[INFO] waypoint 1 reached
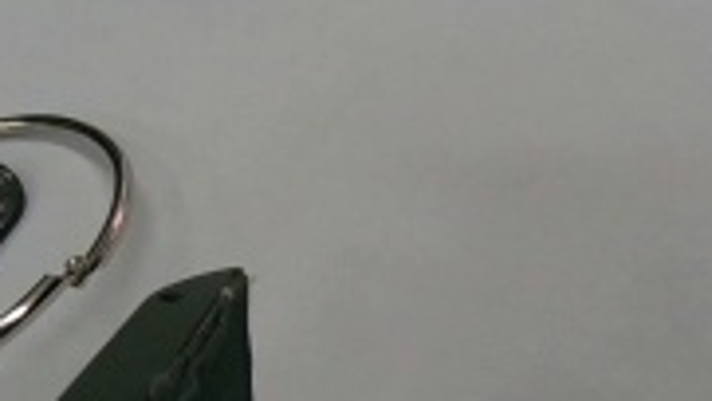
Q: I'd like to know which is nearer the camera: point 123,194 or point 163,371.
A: point 163,371
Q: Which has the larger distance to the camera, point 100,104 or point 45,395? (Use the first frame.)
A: point 100,104
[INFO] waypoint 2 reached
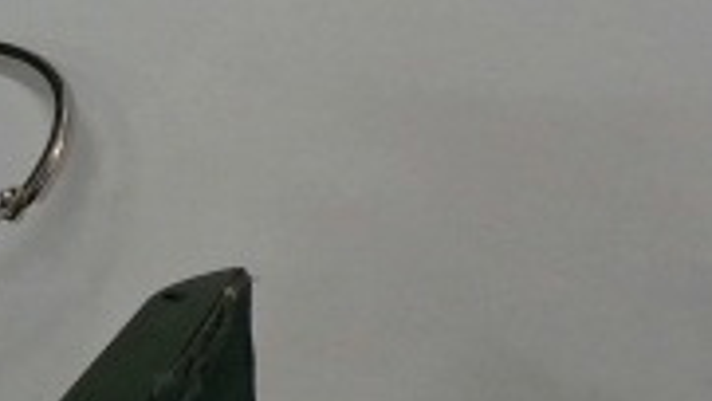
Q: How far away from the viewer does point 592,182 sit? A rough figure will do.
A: approximately 15 centimetres
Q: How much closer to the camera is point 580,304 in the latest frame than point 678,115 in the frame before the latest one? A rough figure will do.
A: 4 centimetres
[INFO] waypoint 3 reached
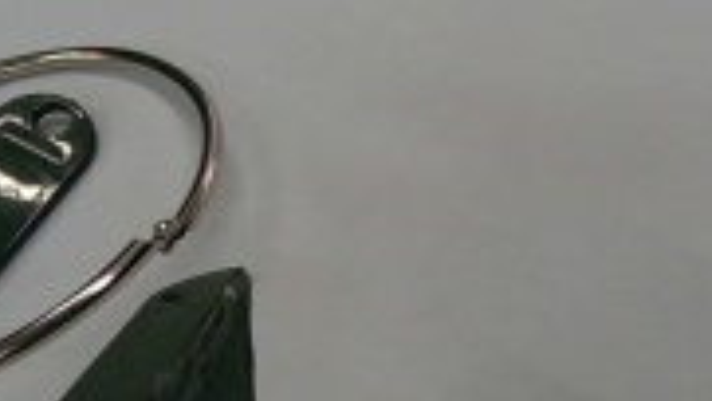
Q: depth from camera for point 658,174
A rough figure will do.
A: approximately 15 centimetres
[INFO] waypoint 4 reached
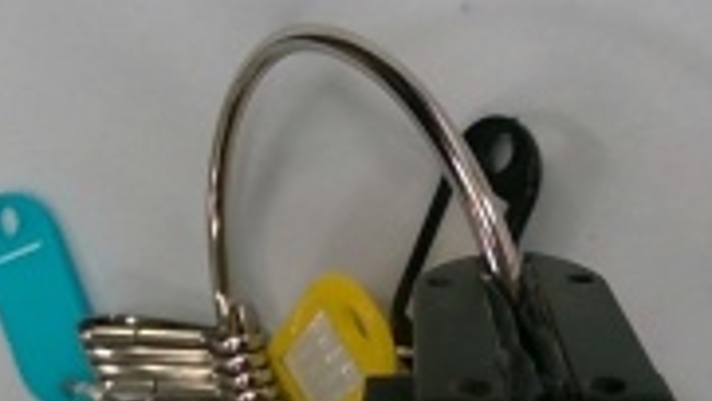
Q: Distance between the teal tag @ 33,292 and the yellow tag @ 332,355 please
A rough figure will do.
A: approximately 7 centimetres
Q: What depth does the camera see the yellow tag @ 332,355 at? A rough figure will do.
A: approximately 16 centimetres
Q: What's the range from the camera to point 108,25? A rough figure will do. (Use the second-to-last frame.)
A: approximately 20 centimetres
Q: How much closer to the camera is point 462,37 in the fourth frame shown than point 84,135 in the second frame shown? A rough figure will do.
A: 2 centimetres
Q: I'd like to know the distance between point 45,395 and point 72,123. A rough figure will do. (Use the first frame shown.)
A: approximately 7 centimetres
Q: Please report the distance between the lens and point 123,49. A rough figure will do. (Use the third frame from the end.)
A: approximately 19 centimetres
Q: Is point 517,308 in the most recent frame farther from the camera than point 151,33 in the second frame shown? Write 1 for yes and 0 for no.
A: 0
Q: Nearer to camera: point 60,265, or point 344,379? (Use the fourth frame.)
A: point 344,379
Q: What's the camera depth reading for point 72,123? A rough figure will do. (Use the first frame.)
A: approximately 20 centimetres
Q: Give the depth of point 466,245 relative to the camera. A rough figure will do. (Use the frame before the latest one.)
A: approximately 15 centimetres
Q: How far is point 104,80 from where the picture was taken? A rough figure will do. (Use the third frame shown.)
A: approximately 19 centimetres
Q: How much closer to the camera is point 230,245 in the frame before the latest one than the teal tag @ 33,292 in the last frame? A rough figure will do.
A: 3 centimetres
